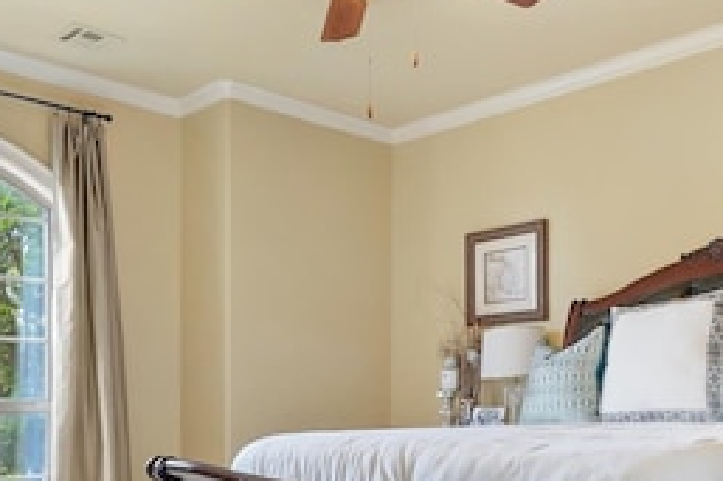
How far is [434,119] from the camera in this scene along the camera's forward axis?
5349 millimetres

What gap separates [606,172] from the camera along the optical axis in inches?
176

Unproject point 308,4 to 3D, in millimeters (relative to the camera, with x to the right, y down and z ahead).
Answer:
(-227, -1002, 3894)

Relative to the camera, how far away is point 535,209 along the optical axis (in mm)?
4749

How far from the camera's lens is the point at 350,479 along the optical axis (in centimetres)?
209

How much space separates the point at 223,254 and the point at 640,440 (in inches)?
115

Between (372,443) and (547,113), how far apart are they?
3.09 m

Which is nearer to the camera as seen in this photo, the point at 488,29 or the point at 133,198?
the point at 488,29

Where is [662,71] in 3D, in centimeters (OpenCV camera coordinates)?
(151, -81, 432)

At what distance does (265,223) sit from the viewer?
15.8 ft

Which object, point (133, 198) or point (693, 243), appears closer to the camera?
point (693, 243)

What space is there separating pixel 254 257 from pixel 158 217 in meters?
0.63

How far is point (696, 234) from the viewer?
405cm

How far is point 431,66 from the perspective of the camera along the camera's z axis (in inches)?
179

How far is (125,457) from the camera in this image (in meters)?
4.32

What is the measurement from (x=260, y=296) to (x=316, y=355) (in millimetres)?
518

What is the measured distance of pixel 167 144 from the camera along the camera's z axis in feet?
16.6

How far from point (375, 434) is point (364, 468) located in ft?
0.84

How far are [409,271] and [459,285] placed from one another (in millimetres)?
430

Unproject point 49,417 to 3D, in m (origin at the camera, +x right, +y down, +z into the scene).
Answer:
(-1.65, 0.95, 4.38)
